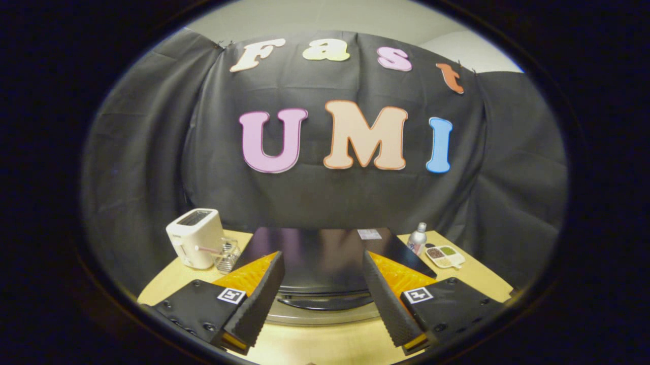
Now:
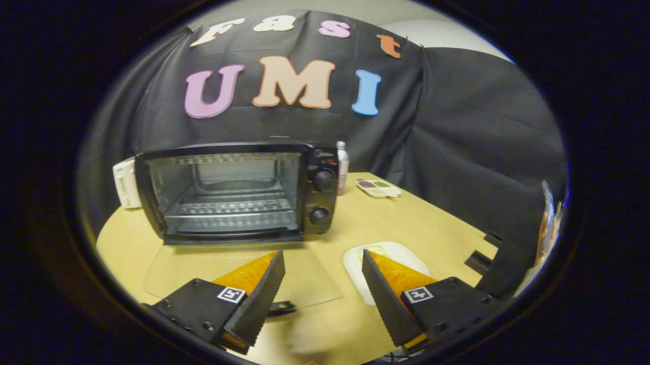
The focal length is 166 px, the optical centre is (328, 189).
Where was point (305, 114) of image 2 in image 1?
[379, 176]
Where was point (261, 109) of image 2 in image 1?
[332, 170]
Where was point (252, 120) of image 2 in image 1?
[322, 183]
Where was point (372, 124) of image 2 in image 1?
[444, 182]
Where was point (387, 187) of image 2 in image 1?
[453, 254]
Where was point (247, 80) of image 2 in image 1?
[312, 130]
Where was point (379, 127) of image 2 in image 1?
[450, 185]
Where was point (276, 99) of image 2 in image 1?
[349, 160]
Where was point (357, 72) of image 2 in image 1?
[430, 120]
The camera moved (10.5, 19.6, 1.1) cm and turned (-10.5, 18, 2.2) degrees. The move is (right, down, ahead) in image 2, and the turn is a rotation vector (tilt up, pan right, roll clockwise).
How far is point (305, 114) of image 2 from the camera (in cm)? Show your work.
Match in image 1: (379, 176)
Lens distortion: too large to triangulate
Estimated depth ~ 68.6 cm
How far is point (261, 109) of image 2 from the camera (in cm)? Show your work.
Match in image 1: (332, 170)
Lens distortion: too large to triangulate
Estimated depth ~ 60.8 cm
